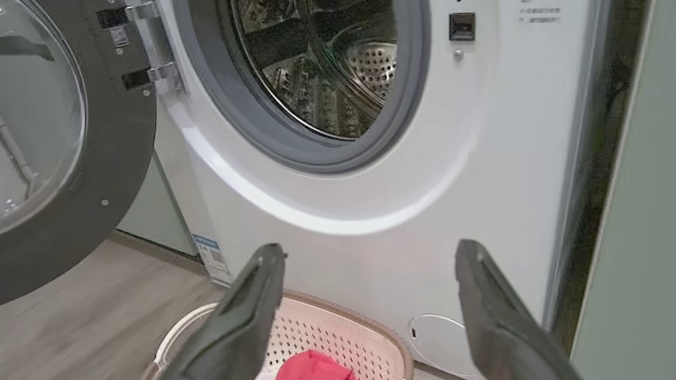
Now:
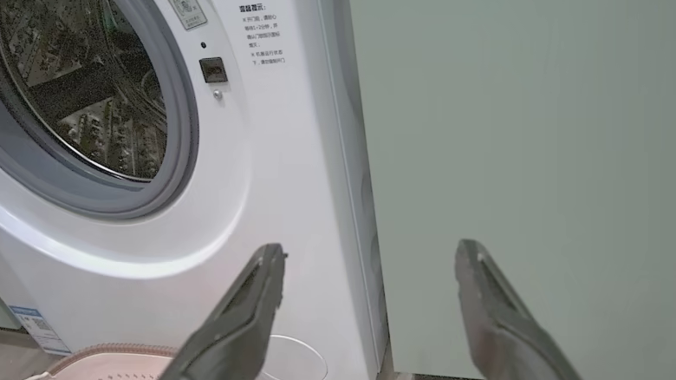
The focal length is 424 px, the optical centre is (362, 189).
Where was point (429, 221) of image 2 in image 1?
out of view
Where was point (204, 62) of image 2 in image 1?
[453, 18]
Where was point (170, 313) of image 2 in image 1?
[340, 271]
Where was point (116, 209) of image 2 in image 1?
[313, 161]
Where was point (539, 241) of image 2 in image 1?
out of view
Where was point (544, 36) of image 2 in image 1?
out of view
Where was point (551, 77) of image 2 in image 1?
out of view
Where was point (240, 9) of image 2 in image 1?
out of view
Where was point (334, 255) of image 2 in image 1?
[545, 248]
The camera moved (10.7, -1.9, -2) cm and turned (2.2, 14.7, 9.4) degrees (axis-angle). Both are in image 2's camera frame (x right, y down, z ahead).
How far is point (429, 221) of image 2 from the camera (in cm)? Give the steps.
In image 1: out of view, so can't triangulate
Estimated depth ≈ 42.0 cm
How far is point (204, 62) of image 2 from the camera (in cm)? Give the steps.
In image 1: (453, 18)
Lens distortion: small
Without the rotation = (453, 18) rotated by (-2.2, -14.7, -9.4) degrees = (316, 35)
Shift in x = 316 - 204 = 112 px
Pixels from centre = 316 - 362 = -46 px
Depth = (focal length * move right - pixels from centre * move ahead) / shift = (424 * 10.7 - (-46) * (-2)) / 112 = (4536.8 - 92) / 112 = 4444.8 / 112 = 39.7 cm
